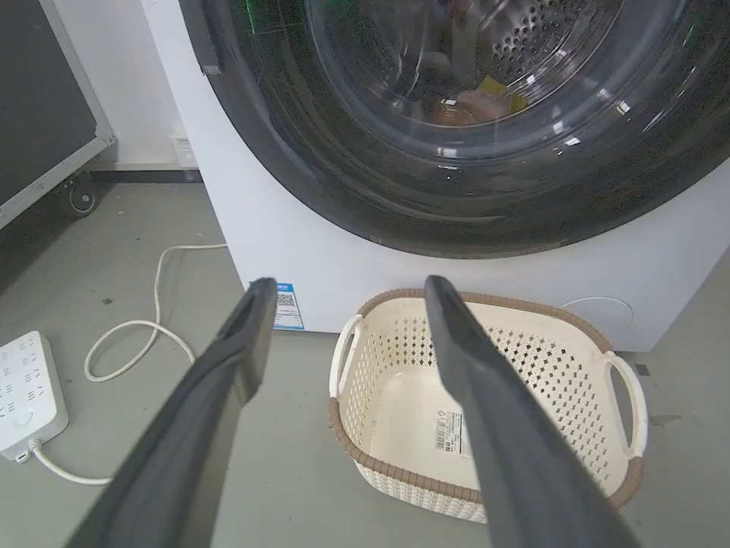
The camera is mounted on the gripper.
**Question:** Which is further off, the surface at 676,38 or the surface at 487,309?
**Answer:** The surface at 487,309

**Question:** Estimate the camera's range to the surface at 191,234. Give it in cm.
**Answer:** 92.0cm

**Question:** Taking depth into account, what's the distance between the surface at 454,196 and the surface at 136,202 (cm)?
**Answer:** 103.2cm

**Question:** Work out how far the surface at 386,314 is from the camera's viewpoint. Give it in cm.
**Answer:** 51.6cm

